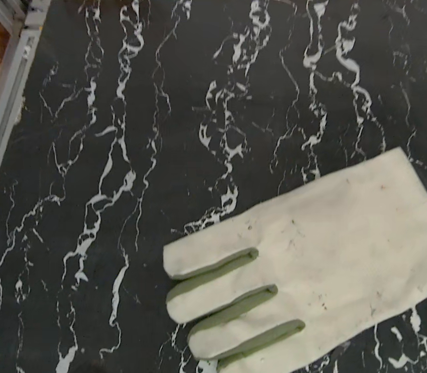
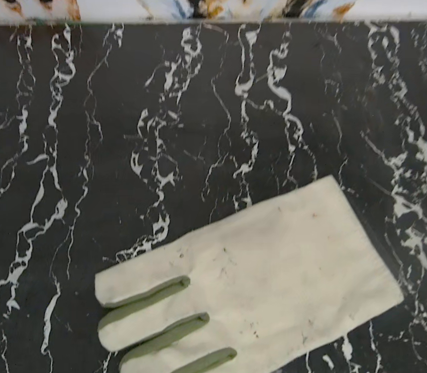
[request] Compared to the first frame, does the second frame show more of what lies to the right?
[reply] Yes
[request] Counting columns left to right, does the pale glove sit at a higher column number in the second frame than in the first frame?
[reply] No
